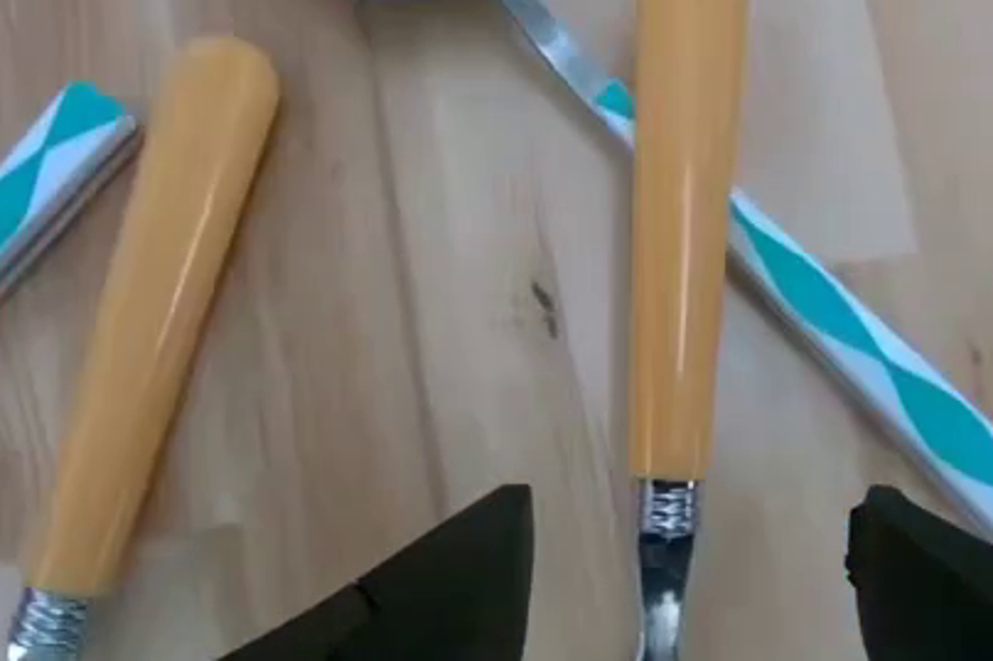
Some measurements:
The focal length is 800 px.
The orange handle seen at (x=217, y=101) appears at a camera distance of 13.8 cm.
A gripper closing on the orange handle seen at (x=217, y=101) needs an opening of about 1.7 cm.
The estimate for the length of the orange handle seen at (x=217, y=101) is 9.8 cm.
